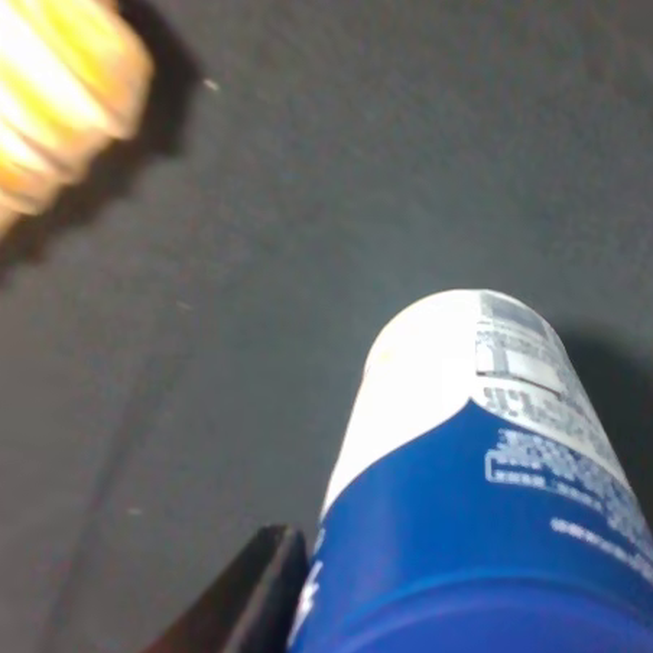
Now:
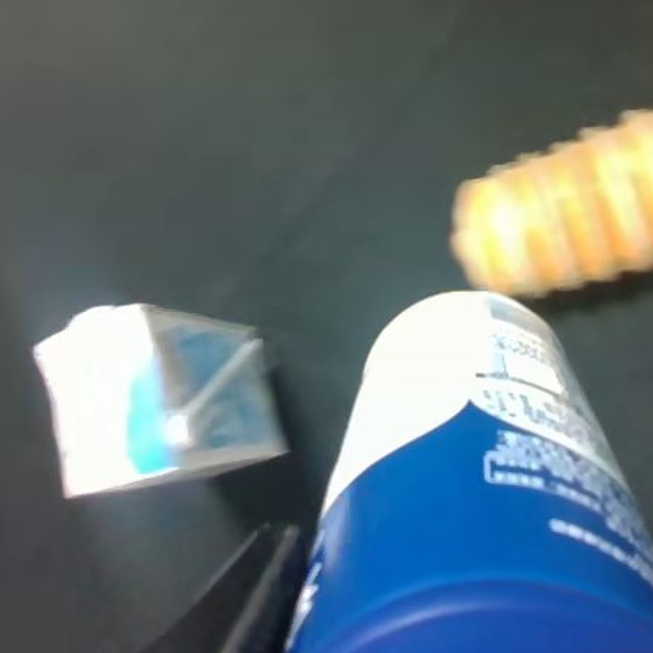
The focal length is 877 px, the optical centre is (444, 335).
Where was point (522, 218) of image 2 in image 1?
out of view
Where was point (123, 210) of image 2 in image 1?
out of view
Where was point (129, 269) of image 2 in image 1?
out of view
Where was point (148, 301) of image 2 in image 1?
out of view
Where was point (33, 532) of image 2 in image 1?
out of view
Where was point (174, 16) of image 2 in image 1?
out of view
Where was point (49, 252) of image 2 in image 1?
out of view
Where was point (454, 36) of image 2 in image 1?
out of view
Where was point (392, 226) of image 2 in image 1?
out of view
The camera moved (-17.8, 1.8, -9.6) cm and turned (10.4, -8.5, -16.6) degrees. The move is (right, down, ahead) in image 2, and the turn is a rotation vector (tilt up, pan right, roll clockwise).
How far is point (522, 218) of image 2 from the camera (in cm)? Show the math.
Match in image 1: out of view, so can't triangulate
Estimated depth ≈ 36.8 cm
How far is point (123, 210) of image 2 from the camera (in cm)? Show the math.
Match in image 1: out of view, so can't triangulate
Estimated depth ≈ 44.5 cm
